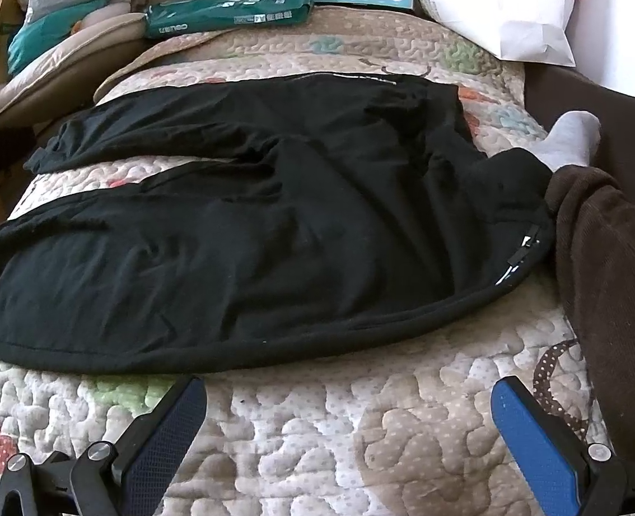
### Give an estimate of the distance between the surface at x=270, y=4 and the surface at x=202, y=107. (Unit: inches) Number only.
12.7

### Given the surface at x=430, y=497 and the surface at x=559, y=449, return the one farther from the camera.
surface at x=430, y=497

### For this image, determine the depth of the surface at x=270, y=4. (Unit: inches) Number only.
19.2

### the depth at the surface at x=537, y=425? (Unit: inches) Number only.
2.8

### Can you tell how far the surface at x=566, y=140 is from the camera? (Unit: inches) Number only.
10.3

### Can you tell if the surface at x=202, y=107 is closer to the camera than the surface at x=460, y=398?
No

